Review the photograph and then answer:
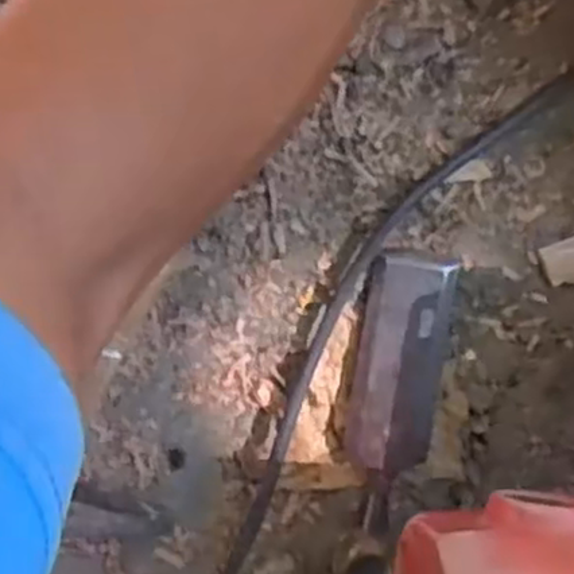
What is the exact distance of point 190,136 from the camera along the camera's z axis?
18.7cm

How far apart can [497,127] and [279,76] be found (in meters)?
0.236

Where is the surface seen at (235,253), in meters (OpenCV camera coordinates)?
(-0.024, -0.016, 0.422)

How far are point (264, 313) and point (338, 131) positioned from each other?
0.299 feet

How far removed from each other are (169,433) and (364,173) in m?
0.152

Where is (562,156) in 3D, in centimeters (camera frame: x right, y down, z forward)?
(12.5, -6.0, 42.8)

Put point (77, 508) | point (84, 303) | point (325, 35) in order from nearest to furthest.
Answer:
point (84, 303) < point (325, 35) < point (77, 508)

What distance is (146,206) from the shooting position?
7.27 inches

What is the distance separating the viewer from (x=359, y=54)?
0.413 meters

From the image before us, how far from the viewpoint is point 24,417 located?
0.468 ft

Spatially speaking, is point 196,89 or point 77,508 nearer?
point 196,89

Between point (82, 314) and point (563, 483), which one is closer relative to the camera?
point (82, 314)

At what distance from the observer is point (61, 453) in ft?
0.501

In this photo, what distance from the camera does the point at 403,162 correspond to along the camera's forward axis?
0.423m

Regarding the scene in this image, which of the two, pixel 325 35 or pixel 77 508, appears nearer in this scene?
pixel 325 35

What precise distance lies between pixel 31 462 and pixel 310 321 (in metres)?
0.292

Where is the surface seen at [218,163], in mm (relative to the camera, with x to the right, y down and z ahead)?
(-15, -28, 201)

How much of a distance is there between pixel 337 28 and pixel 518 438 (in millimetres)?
276

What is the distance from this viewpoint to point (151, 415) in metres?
0.421

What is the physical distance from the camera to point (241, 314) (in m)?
0.426

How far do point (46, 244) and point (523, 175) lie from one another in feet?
1.019

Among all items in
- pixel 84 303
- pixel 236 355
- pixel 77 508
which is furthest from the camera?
pixel 236 355

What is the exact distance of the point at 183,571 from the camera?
43.8 cm
